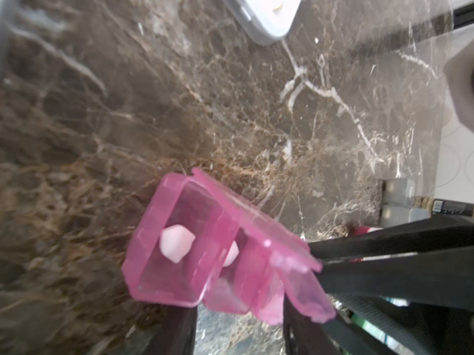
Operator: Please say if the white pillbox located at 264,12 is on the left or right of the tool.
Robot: right
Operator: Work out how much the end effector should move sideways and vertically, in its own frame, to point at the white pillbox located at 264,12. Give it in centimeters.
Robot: right 1.1 centimeters; up 10.8 centimeters
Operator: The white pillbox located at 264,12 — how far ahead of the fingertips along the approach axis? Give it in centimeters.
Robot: 5.4 centimeters
